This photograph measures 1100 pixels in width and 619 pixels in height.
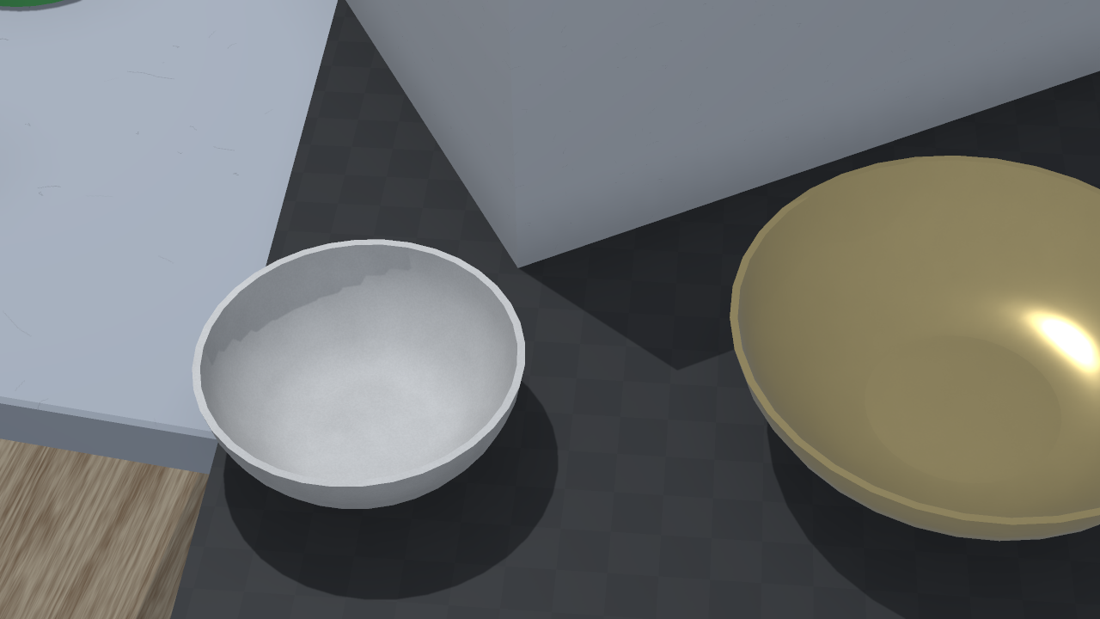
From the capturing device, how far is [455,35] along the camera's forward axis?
2.585 feet

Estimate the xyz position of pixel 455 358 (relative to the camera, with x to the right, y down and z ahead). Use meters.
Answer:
(-0.038, 0.020, 0.760)

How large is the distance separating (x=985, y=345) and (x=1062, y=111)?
6.38 inches

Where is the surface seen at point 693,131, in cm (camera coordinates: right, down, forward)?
(6.1, -7.5, 80.4)

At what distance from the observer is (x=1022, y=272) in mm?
784

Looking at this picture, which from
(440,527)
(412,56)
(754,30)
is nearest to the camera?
(440,527)

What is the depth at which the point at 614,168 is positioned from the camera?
798 millimetres

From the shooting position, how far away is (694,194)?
0.832 metres

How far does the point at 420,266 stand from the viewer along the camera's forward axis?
0.761 meters

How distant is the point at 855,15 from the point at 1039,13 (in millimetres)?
105

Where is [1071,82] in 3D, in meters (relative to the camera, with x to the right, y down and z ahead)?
(0.246, -0.107, 0.894)

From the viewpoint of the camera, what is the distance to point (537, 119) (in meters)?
0.759

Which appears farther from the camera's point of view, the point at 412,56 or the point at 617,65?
the point at 412,56

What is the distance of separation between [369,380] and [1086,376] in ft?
0.946

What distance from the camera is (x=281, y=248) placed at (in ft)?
2.703

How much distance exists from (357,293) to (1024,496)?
0.275 metres

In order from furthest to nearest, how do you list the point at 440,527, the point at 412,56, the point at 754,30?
the point at 412,56, the point at 754,30, the point at 440,527

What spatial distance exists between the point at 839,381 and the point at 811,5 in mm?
157

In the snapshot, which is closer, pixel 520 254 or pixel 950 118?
pixel 520 254

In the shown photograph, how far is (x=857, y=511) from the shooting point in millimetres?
721

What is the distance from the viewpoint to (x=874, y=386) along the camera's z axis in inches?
29.90

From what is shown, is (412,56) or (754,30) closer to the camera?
(754,30)

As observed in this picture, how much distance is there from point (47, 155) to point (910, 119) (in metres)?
0.396
